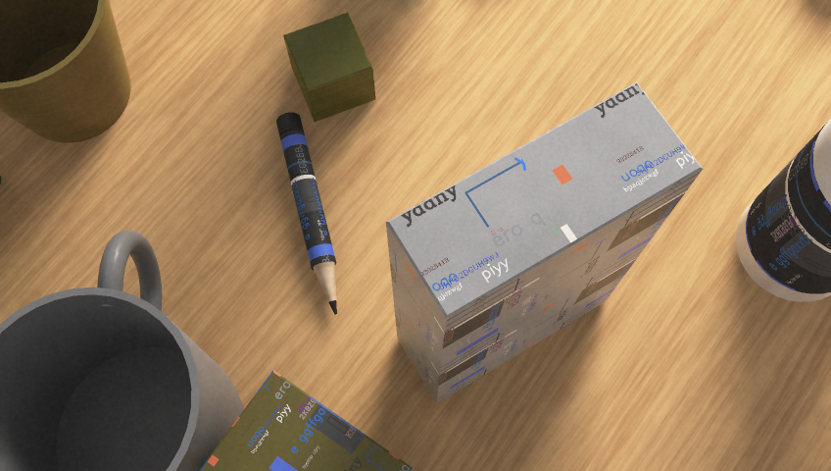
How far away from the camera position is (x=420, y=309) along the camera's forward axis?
0.319 m

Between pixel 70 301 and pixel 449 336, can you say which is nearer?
pixel 449 336

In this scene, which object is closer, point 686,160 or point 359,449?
point 686,160

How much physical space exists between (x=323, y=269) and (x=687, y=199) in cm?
18.9

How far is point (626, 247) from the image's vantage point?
346mm

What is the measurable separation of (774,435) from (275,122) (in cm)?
29.3

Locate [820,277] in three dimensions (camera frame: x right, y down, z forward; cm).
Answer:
(18.4, 1.9, 41.4)

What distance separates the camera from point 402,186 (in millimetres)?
472

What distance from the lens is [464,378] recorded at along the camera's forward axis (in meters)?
0.411

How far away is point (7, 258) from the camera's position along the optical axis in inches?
18.12

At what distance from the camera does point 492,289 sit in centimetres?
28.1

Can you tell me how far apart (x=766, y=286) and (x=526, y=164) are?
0.696 feet

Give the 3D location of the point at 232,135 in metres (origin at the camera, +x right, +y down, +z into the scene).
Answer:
(-0.096, -0.053, 0.482)

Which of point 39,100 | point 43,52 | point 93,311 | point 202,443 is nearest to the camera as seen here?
point 202,443

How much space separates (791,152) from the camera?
0.478m

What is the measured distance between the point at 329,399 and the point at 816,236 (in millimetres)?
230

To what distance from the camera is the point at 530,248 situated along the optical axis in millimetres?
285

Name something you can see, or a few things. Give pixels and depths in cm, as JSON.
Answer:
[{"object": "cube", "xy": [330, 67], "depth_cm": 45.6}, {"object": "marker", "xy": [309, 203], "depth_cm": 45.6}]
